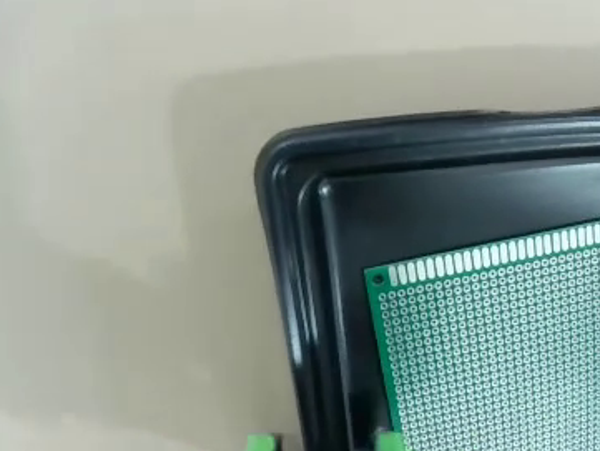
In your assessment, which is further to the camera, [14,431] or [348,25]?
[14,431]

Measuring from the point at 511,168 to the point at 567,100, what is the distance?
2.4cm

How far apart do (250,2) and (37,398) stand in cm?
12.6

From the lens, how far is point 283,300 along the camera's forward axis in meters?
0.124

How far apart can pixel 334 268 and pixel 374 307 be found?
0.015m

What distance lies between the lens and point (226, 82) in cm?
14.4

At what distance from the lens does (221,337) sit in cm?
15.8

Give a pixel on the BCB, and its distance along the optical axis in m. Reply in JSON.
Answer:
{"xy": [511, 381], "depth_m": 0.161}

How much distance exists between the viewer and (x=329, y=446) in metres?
0.136

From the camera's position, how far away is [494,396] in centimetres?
16.2

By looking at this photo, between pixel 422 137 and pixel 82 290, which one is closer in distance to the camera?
pixel 422 137

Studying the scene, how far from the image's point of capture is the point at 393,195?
0.490ft

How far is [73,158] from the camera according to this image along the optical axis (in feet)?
0.483

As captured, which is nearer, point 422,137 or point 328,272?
point 422,137

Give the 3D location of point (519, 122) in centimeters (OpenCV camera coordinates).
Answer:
(4.5, -2.2, 11.8)

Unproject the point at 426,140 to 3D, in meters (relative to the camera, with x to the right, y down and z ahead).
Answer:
(0.025, -0.017, 0.118)

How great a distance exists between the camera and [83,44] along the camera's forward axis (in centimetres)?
14.1

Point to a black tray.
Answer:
(527, 148)

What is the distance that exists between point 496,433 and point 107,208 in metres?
0.128
